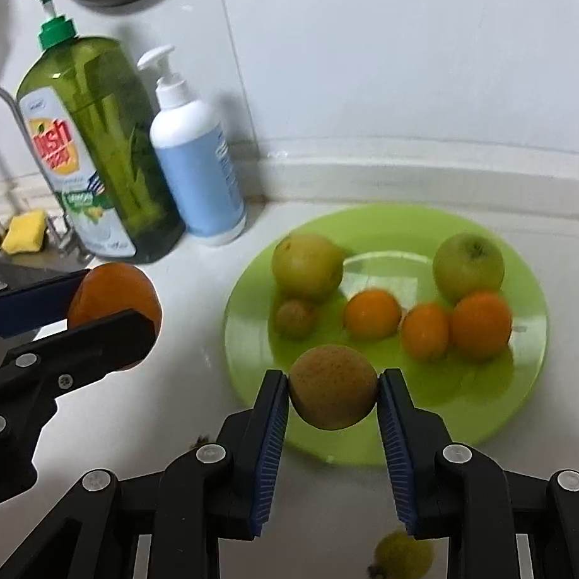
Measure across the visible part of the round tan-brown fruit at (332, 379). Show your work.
Physical size ~ 2.7 cm
Edge pixels: (326, 344), (341, 430)
Size in pixels = sqrt((341 - 326)**2 + (430 - 344)**2) = 87 px
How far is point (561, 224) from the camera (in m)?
0.319
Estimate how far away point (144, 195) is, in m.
0.315
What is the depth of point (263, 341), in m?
0.253
